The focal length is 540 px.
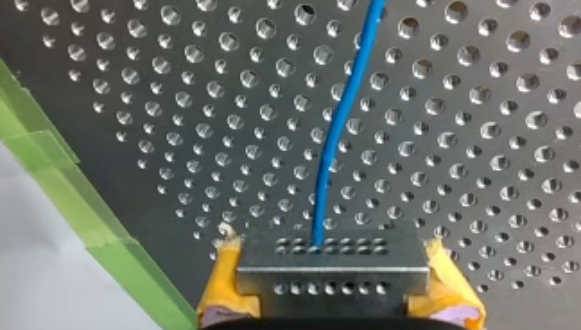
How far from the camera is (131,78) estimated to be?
0.285 metres

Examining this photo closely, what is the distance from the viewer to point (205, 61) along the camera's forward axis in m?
0.267

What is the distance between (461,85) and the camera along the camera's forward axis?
241mm

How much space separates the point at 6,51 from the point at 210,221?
5.66 inches

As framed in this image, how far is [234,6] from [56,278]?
0.292 meters

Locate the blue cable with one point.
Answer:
(343,108)

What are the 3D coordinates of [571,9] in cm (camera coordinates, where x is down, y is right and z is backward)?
(-6.1, 11.0, -20.9)

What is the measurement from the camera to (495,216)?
0.282 metres

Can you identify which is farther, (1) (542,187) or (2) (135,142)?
(2) (135,142)

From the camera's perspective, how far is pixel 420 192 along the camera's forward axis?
0.936 ft

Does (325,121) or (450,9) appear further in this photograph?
(325,121)

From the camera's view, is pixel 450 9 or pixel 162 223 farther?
pixel 162 223

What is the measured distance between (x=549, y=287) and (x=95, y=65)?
279 mm

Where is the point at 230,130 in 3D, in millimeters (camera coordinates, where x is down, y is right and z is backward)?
(-19, -32, -290)

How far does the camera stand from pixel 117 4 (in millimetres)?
259

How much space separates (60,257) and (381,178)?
0.848 feet

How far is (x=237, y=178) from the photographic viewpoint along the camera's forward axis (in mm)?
311

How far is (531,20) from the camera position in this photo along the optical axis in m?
0.215
